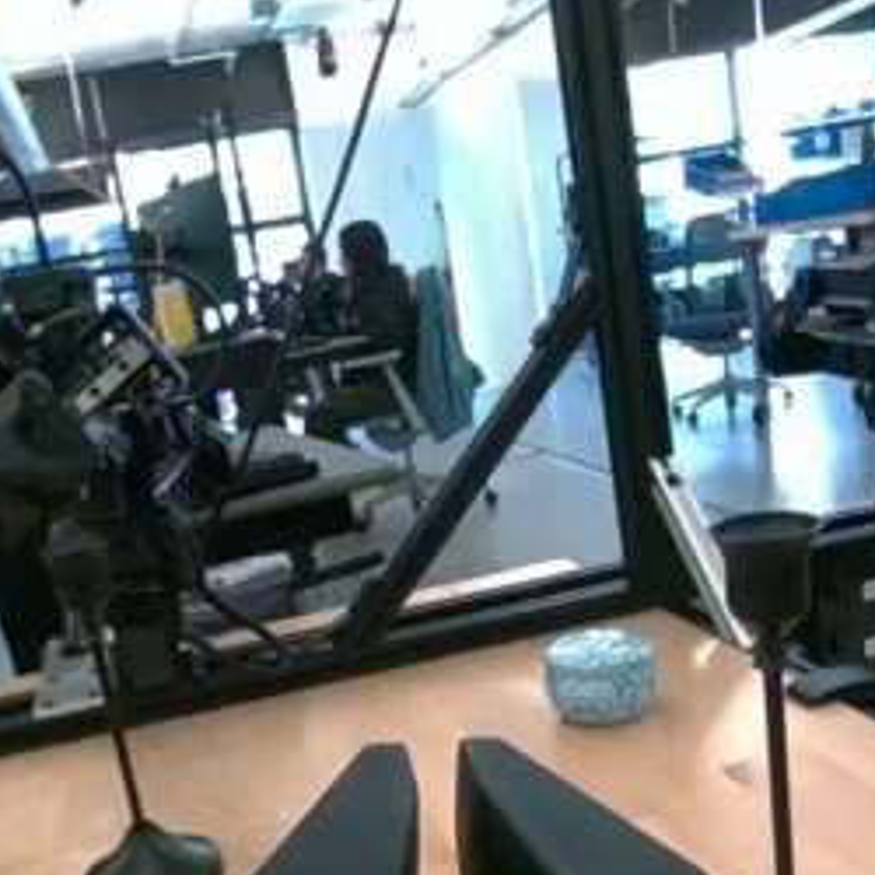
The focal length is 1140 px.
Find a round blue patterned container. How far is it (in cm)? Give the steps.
Position in the image: (596, 659)
Edge pixels: (547, 679), (656, 679)
Size in the image = 656 − 547 = 109 px
Physical size ≈ 5.9 cm
Depth = focal length × physical size ÷ size in the image = 1140 × 5.9 ÷ 109 = 61.7 cm
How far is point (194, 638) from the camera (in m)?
0.794
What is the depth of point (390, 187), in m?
4.433
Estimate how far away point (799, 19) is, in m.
4.225
